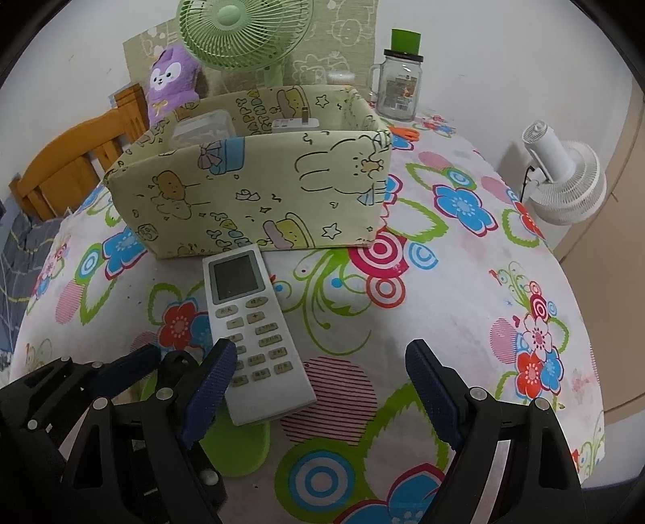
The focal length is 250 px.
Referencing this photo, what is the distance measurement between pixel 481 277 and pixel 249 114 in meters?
0.28

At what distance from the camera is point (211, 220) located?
0.517 ft

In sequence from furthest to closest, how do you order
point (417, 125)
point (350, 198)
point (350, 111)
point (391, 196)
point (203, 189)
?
point (417, 125) > point (391, 196) > point (350, 111) > point (350, 198) > point (203, 189)

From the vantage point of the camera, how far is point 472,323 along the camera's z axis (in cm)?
15.9

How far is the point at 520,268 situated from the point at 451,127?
36.6cm

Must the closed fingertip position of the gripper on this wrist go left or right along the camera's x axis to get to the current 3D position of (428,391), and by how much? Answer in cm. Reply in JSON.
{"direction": "right", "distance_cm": 4.2}

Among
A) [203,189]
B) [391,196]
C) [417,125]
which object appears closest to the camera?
[203,189]

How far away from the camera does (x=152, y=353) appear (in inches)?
4.72

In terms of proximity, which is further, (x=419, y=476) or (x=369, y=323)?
(x=369, y=323)

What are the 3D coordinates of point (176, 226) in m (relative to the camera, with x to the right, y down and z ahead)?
(-0.106, -0.037, 0.159)

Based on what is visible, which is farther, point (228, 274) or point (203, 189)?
point (228, 274)

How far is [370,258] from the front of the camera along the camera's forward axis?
19.3 centimetres

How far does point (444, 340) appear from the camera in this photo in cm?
15.2

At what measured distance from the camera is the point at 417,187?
0.25 m

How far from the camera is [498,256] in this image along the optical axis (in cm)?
19.5

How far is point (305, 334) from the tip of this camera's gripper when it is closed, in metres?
0.03

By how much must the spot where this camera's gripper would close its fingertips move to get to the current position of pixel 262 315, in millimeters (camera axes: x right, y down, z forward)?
(-34, -14, 9)

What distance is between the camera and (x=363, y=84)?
43.7cm

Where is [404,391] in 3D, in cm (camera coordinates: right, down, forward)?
(5.2, 7.1, 13.5)

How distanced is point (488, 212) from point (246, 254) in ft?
0.86

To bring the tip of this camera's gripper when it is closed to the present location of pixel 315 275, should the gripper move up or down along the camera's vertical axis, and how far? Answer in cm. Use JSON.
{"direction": "up", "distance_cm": 3.7}

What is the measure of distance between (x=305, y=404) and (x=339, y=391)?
0.03m

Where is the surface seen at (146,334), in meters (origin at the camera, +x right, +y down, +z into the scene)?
(-0.135, 0.045, 0.154)

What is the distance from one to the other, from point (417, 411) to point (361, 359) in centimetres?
5.0

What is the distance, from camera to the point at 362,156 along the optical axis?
0.416 ft

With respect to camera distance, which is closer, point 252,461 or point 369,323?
point 252,461

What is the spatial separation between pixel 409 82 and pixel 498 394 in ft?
1.52
